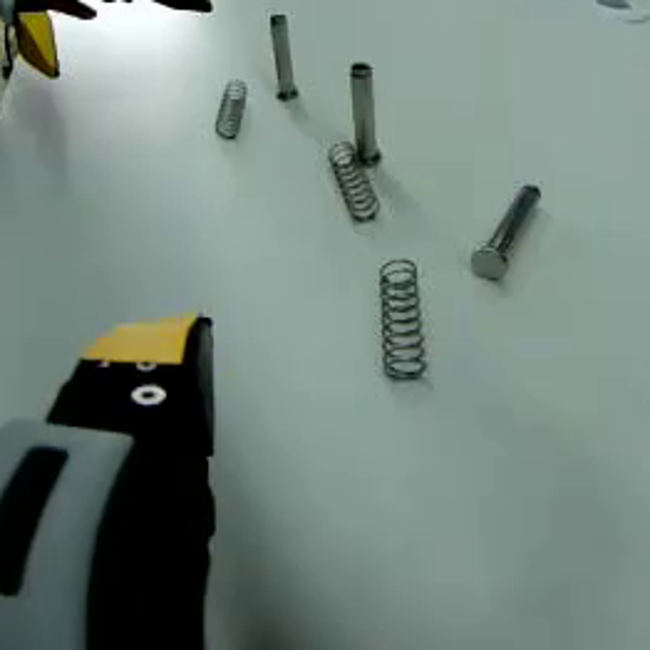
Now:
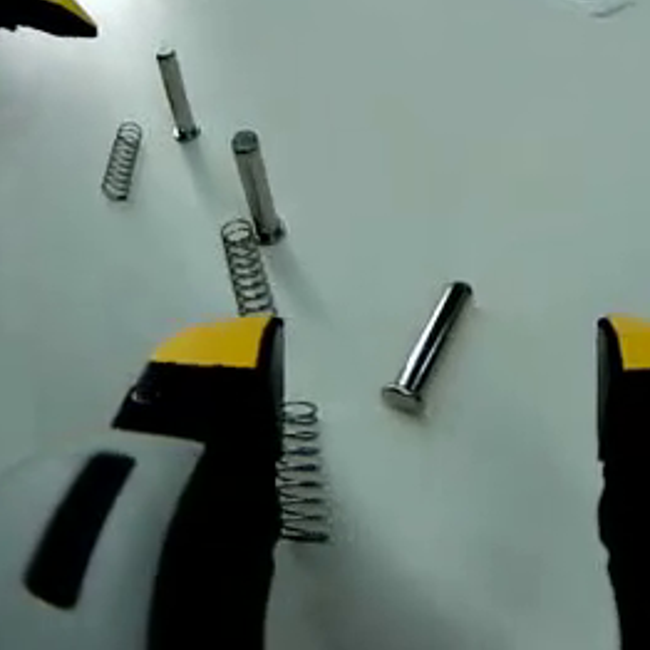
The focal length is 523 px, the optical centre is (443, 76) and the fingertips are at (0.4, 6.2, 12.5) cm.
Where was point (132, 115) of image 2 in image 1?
[237, 76]
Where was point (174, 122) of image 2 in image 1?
[277, 82]
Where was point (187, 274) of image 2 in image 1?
[297, 188]
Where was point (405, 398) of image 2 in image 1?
[493, 259]
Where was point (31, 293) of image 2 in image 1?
[142, 206]
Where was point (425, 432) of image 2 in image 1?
[506, 293]
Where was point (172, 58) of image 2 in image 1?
[282, 21]
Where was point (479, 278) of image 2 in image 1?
[545, 190]
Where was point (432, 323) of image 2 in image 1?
[511, 208]
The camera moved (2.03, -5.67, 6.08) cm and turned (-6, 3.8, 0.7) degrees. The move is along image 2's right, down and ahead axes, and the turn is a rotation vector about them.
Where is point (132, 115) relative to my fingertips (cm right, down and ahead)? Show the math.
In image 1: (237, 76)
Lens distortion: significant, but it mostly cancels in the depth
Without the rotation = (237, 76) rotated by (6, -3.8, -0.7) degrees = (194, 23)
Disparity in y = 23 − 115 = -92 px
Pixels from centre = 23 − 76 = -53 px
Depth = (focal length × move down − pixels from centre × move ahead) / disparity = (523 × (-5.67) − (-53) × 6.08) / (-92) = (-2965.41 − (-322.24)) / (-92) = -2643.17 / (-92) = 28.7 cm
Right of the camera ≈ -19.5 cm
Down from the camera ≈ 2.4 cm
From the fingertips = (right, down, depth) − fingertips = (-19.5, 2.4, 28.7) − (0.4, 6.2, 12.5) = (-19.9, -3.8, 16.2) cm
Between the fingers? no
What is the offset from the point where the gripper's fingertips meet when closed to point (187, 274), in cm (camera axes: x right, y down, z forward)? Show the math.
In image 1: (297, 188)
Lens distortion: too large to triangulate
Depth by eye ≈ 20.3 cm
Right of the camera ≈ -11.5 cm
Down from the camera ≈ 8.9 cm
From the fingertips = (right, down, depth) − fingertips = (-11.5, 8.9, 20.3) − (0.4, 6.2, 12.5) = (-11.9, 2.7, 7.8) cm
Between the fingers? no
